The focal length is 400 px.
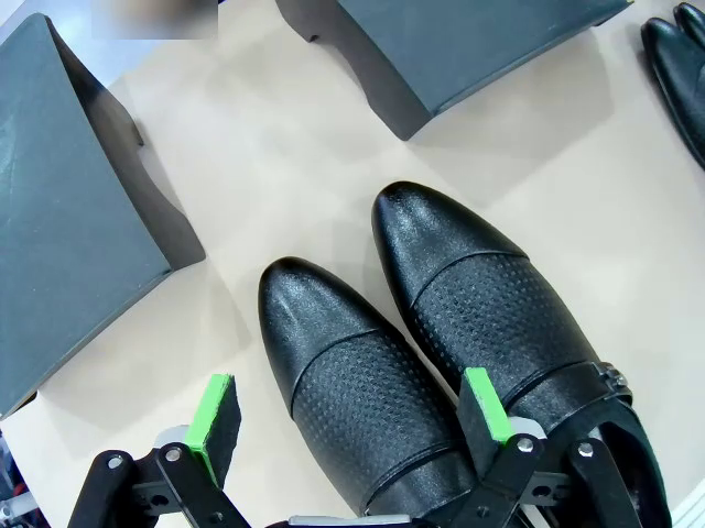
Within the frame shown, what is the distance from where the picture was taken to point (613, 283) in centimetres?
24.0

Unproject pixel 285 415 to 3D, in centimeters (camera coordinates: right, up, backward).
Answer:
(-4.4, -9.6, -25.1)

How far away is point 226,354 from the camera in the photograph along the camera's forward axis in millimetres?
259

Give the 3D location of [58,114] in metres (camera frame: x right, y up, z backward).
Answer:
(-0.189, 0.100, -0.194)

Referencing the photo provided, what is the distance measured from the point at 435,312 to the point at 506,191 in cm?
10.9

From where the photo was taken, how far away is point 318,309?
21.6 centimetres

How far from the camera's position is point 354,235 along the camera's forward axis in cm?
26.1

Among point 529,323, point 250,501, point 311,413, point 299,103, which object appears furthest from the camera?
point 299,103

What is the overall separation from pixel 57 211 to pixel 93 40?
26.7 centimetres

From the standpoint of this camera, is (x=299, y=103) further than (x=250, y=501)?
Yes

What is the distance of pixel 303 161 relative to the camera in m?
0.27

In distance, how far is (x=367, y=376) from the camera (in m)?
0.20

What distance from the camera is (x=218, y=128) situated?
0.925 ft

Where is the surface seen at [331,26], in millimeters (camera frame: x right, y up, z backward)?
(-14, 162, -232)

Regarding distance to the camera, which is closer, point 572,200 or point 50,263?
point 50,263

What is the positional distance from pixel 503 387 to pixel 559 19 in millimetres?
231

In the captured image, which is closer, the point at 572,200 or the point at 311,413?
the point at 311,413

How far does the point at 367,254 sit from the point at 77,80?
236 mm

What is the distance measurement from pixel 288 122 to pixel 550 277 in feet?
0.70

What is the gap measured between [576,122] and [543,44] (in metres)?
0.08

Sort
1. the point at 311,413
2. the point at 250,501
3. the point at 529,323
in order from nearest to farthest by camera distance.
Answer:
1. the point at 529,323
2. the point at 311,413
3. the point at 250,501

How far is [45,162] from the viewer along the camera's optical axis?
0.640ft

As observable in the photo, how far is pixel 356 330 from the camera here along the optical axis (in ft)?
0.69
